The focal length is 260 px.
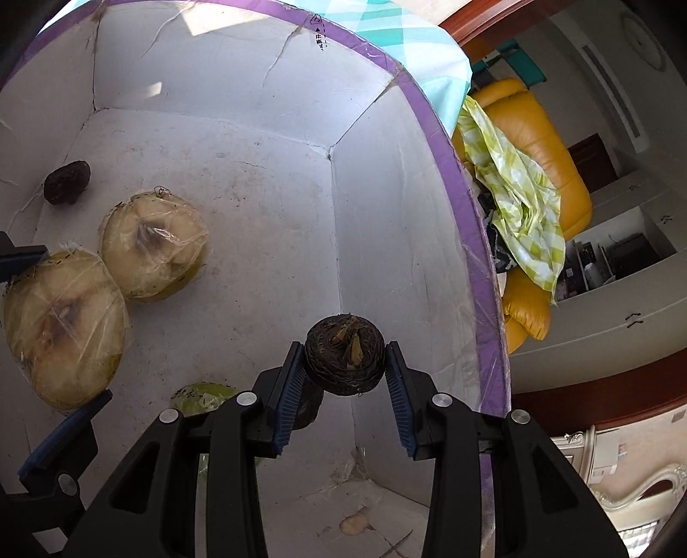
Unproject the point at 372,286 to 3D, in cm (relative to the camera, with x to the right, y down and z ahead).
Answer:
(1.8, 0.1, 17.6)

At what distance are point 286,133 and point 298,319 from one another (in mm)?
164

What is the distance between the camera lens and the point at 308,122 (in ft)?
0.658

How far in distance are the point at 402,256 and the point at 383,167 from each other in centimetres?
6.9

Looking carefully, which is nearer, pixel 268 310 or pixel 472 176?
pixel 268 310

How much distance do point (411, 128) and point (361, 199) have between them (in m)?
0.066

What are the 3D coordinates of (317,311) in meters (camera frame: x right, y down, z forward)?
(-0.020, 0.019, 0.185)

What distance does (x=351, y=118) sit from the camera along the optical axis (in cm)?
19.7

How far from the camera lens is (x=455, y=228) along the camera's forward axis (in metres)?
0.128

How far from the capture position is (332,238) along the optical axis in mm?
211

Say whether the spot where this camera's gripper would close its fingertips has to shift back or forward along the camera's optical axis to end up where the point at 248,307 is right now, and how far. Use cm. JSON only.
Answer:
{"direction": "forward", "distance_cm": 2.9}

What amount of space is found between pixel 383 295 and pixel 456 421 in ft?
0.356

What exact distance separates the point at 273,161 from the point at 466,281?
6.82 inches

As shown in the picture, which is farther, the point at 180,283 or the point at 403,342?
the point at 403,342

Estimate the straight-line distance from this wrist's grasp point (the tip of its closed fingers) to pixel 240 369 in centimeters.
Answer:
6.6

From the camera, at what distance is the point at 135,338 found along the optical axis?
4.39 inches

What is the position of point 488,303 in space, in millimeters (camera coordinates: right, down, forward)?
(67, 9, 110)

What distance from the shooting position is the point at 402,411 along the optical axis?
7.7 cm

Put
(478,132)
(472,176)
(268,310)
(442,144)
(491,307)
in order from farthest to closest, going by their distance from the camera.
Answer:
(472,176) > (478,132) > (268,310) > (442,144) > (491,307)

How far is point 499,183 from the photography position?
0.769 m

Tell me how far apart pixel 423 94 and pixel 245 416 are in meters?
0.200

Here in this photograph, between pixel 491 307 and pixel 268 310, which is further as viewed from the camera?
pixel 268 310

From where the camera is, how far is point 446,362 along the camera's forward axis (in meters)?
0.122

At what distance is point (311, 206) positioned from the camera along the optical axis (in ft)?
0.679

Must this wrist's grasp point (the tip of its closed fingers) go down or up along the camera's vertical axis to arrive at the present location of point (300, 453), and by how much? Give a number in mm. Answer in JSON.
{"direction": "down", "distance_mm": 74}

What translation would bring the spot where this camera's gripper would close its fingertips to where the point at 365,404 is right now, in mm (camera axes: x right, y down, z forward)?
(12, 45, 37)

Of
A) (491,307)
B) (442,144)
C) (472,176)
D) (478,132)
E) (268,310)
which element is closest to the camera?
(491,307)
